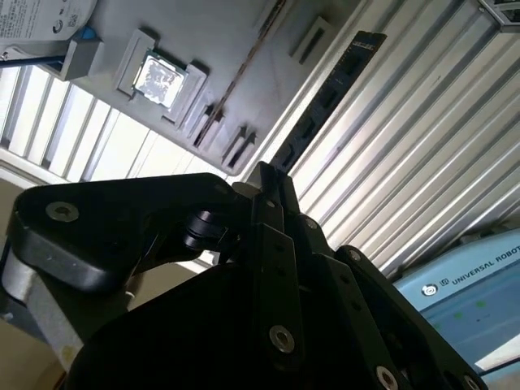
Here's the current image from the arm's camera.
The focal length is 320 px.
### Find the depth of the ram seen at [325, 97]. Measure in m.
~0.145 m

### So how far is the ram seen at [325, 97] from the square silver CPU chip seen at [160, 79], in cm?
~17.2 cm

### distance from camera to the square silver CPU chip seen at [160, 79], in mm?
~265 mm

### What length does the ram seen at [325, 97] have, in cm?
~7.1 cm

